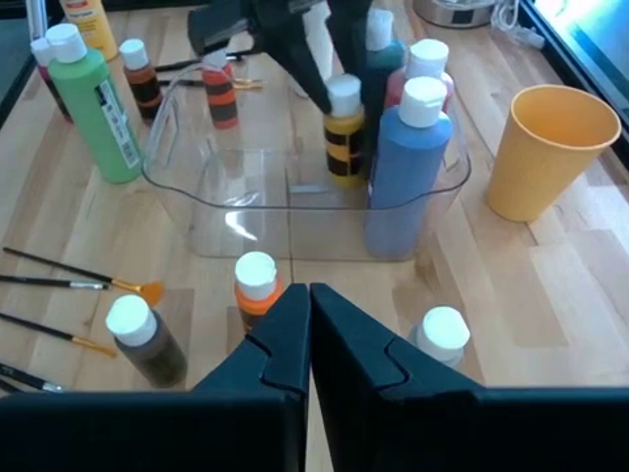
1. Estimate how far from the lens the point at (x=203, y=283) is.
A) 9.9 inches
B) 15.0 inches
B
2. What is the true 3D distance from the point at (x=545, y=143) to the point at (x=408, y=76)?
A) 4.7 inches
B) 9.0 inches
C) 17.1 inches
A
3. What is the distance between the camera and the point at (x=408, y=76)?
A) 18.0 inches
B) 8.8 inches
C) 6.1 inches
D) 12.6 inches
D
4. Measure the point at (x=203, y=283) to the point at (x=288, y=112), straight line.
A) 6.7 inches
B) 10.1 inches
B
